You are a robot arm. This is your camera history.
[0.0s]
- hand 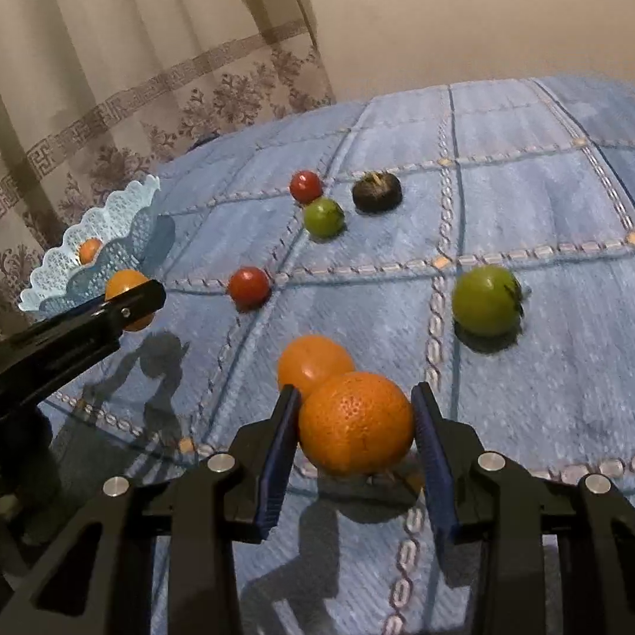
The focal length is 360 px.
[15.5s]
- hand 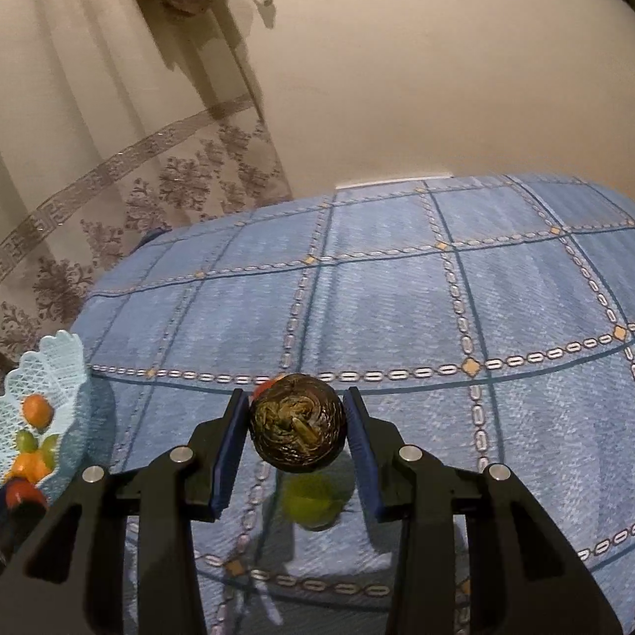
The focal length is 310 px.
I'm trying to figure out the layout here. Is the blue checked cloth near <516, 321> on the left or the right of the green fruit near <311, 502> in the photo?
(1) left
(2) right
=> (2)
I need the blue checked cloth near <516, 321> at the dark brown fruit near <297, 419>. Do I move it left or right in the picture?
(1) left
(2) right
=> (1)
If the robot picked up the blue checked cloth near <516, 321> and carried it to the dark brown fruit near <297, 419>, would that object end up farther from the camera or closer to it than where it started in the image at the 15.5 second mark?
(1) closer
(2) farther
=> (1)
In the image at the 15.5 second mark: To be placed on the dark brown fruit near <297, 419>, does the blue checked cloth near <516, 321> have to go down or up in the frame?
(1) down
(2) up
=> (1)
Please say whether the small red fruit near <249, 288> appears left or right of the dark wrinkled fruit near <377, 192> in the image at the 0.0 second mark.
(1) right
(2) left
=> (2)
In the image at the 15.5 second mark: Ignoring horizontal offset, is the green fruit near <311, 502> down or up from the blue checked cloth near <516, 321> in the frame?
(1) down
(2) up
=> (1)
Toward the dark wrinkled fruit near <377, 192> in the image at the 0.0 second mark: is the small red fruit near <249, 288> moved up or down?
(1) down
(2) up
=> (2)
